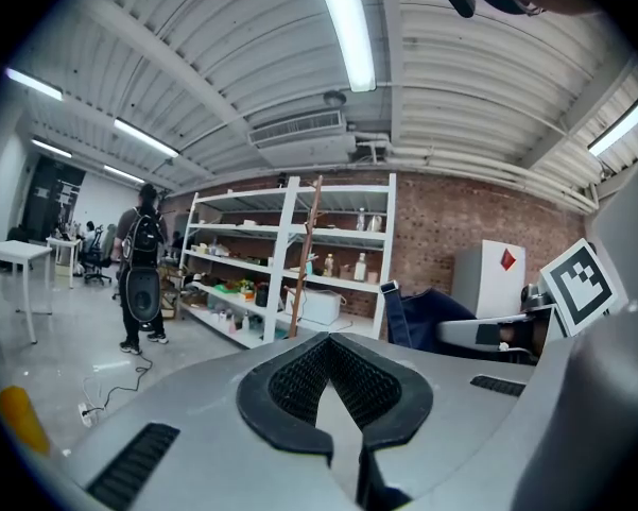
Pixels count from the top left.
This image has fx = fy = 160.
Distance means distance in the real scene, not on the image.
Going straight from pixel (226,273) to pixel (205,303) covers 0.60 m.
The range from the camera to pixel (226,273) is 2.51 m.
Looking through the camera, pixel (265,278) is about 2.22 m away.
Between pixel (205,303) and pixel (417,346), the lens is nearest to pixel (417,346).
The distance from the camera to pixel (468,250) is 1.19 m.
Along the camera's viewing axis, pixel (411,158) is 1.55 m out.
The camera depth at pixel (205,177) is 3.14 m.
